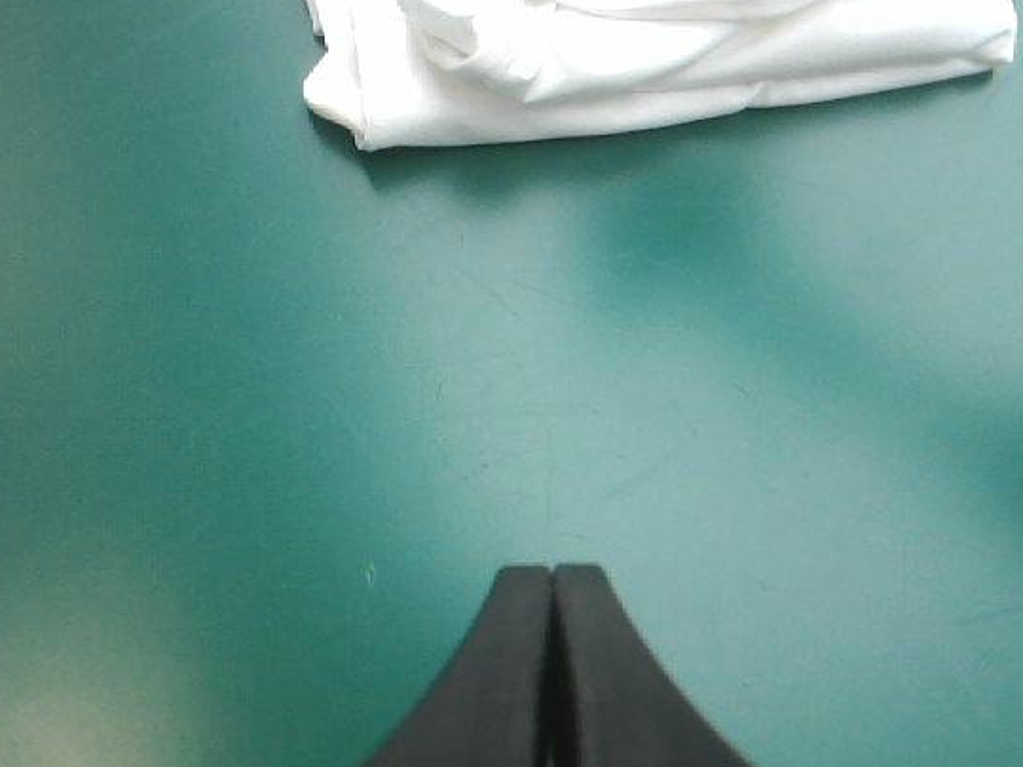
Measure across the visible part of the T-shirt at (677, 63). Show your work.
True size ≈ 27.9 cm
Endpoints: (317, 63), (1010, 63)
Size in pixels = 1010 - 317 = 693 px
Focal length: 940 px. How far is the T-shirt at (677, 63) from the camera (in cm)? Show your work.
Distance from the camera = focal length * true size / size in pixels = 940 * 27.9 / 693 = 37.8 cm
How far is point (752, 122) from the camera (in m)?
0.376
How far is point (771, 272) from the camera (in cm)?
36.0
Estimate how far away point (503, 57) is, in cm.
33.2
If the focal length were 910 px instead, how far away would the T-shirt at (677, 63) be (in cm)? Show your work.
Distance from the camera = focal length * true size / size in pixels = 910 * 27.9 / 693 = 36.6 cm
